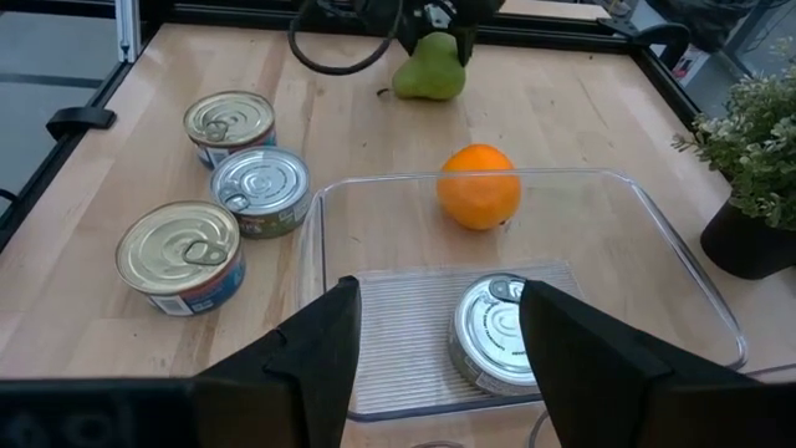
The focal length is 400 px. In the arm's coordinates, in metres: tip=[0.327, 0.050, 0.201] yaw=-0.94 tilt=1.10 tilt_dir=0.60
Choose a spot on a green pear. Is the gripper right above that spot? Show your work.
Green pear: pixel (429, 76)
Going straight down, the gripper lands: below the picture
Offset right in the picture ≈ 0.030 m
Offset up in the picture ≈ 0.385 m
Picture right, in the arm's axes = (cos(yaw), sin(yaw)) = (cos(-0.94), sin(-0.94)) = (0.590, -0.808)
Picture up, in the arm's axes = (-sin(yaw), cos(yaw)) = (0.808, 0.590)
Move = offset right * picture right + offset up * picture up = 0.030 * (0.590, -0.808) + 0.385 * (0.808, 0.590) = (0.329, 0.203) m
Target = tip + move = (0.327, 0.050) + (0.329, 0.203) = (0.656, 0.253) m
Length of the move = sqrt(0.329^2 + 0.203^2) = 0.387 m
Lined up (within 0.02 m)? 0.387 >= 0.02, so no
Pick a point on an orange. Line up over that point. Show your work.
Orange: pixel (479, 198)
Going straight down, the gripper lands: below the picture
Offset right in the picture ≈ 0.064 m
Offset up in the picture ≈ 0.187 m
Picture right, in the arm's axes = (cos(yaw), sin(yaw)) = (cos(-0.94), sin(-0.94)) = (0.590, -0.808)
Picture up, in the arm's axes = (-sin(yaw), cos(yaw)) = (0.808, 0.590)
Move = offset right * picture right + offset up * picture up = 0.064 * (0.590, -0.808) + 0.187 * (0.808, 0.590) = (0.189, 0.059) m
Target = tip + move = (0.327, 0.050) + (0.189, 0.059) = (0.516, 0.109) m
Length of the move = sqrt(0.189^2 + 0.059^2) = 0.198 m
Lined up before the move (within 0.02 m)? 0.198 >= 0.02, so no
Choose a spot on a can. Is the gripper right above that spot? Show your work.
Can: pixel (180, 265)
Going straight down, the gripper lands: below the picture
Offset right in the picture ≈ -0.160 m
Offset up in the picture ≈ 0.110 m
Picture right, in the arm's axes = (cos(yaw), sin(yaw)) = (cos(-0.94), sin(-0.94)) = (0.590, -0.808)
Picture up, in the arm's axes = (-sin(yaw), cos(yaw)) = (0.808, 0.590)
Move = offset right * picture right + offset up * picture up = -0.160 * (0.590, -0.808) + 0.110 * (0.808, 0.590) = (-0.006, 0.194) m
Target = tip + move = (0.327, 0.050) + (-0.006, 0.194) = (0.321, 0.244) m
Length of the move = sqrt((-0.006)^2 + 0.194^2) = 0.194 m
Lined up (within 0.02 m)? 0.194 >= 0.02, so no
